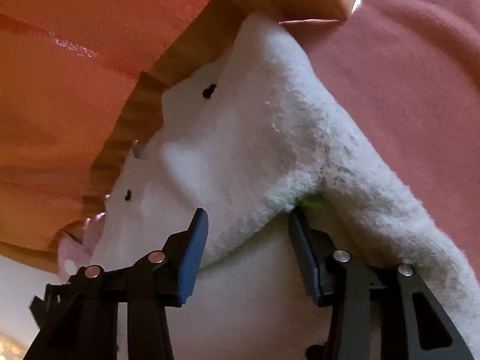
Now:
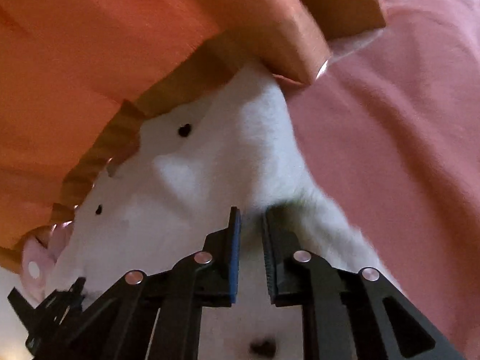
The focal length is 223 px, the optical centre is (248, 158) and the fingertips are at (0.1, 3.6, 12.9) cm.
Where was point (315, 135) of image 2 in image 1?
[364, 68]
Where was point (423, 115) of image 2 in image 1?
out of view
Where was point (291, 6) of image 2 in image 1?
out of view
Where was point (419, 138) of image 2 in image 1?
out of view
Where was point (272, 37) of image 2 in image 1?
out of view
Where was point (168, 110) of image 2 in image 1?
[189, 74]
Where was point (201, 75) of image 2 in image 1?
[222, 27]
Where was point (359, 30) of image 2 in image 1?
out of view
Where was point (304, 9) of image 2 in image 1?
out of view
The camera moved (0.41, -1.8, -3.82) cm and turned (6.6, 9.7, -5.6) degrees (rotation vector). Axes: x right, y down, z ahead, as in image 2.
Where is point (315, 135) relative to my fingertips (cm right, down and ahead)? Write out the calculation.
Match in image 1: (364, 68)
Lens distortion: too large to triangulate
Depth: about 17.7 cm
Right of the camera: about 5.5 cm
Down from the camera: about -1.9 cm
From the fingertips = (right, down, depth) - fingertips = (5.5, -1.9, 17.7) - (0.1, 3.6, 12.9) = (5.4, -5.5, 4.8) cm
Would closing now pinch that exact spot? no
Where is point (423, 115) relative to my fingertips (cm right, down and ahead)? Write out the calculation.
Match in image 1: out of view, so can't triangulate
Depth: about 11.8 cm
Right of the camera: about 12.3 cm
Down from the camera: about -3.0 cm
From the fingertips = (right, down, depth) - fingertips = (12.3, -3.0, 11.8) - (0.1, 3.6, 12.9) = (12.2, -6.6, -1.1) cm
Would closing now pinch that exact spot? no
